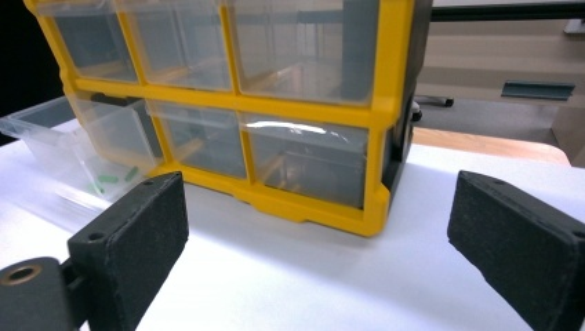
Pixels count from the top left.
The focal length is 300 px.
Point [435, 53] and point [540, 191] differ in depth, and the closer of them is point [540, 191].
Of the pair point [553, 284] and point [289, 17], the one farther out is point [289, 17].
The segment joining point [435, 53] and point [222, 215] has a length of 122.2 cm.
